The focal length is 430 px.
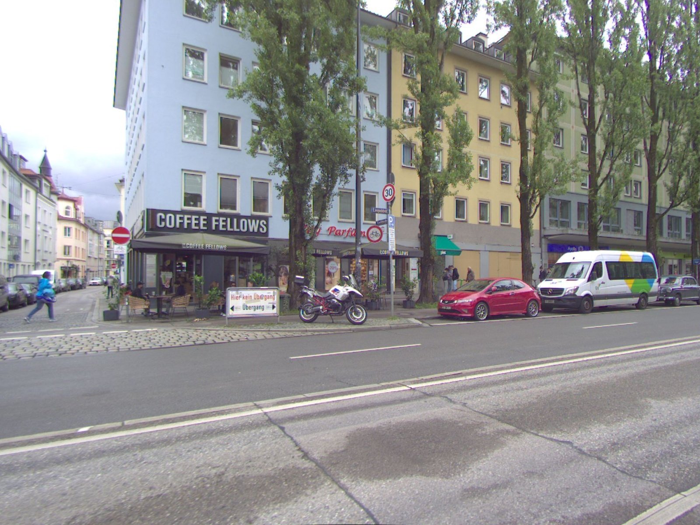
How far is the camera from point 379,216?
26198 millimetres

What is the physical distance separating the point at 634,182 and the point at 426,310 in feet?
118

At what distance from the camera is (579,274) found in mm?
17415

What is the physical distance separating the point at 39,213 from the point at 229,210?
49.0 m

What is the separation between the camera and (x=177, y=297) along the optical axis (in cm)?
1444

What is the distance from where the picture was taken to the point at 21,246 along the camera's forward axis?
4871cm

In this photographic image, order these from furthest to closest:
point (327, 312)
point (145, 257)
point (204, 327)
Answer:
point (145, 257), point (327, 312), point (204, 327)

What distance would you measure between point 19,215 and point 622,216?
6213 centimetres

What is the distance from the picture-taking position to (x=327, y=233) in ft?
80.2

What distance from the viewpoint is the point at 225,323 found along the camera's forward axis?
11.7m

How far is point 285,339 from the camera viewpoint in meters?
9.74

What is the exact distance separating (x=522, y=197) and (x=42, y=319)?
2249 cm

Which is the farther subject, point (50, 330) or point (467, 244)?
point (467, 244)

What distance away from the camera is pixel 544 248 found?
33.7m

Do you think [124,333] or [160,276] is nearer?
[124,333]

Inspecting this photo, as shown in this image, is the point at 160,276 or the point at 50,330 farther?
the point at 160,276

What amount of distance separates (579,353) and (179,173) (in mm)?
18905

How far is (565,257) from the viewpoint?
61.4ft

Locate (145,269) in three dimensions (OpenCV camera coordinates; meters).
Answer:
(-9.33, 0.31, 19.68)

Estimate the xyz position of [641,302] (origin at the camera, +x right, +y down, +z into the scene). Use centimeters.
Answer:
(1333, 178, 1960)

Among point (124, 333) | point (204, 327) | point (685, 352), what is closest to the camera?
point (685, 352)

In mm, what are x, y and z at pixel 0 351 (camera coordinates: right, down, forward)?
(-6706, 1650, 8301)

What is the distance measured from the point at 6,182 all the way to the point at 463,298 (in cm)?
4727
